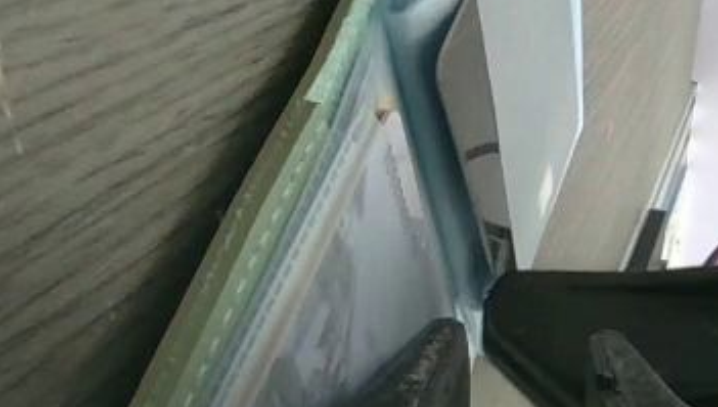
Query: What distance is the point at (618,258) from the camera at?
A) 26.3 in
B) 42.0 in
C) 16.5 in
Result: C) 16.5 in
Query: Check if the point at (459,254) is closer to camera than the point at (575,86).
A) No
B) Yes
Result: B) Yes
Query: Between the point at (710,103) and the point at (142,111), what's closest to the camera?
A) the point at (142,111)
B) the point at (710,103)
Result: A) the point at (142,111)
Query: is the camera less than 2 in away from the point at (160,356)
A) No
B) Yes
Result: A) No
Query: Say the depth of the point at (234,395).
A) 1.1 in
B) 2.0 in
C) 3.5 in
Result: C) 3.5 in
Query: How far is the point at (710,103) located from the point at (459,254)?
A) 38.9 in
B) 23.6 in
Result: B) 23.6 in
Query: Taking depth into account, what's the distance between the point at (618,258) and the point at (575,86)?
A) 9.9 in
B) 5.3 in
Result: A) 9.9 in
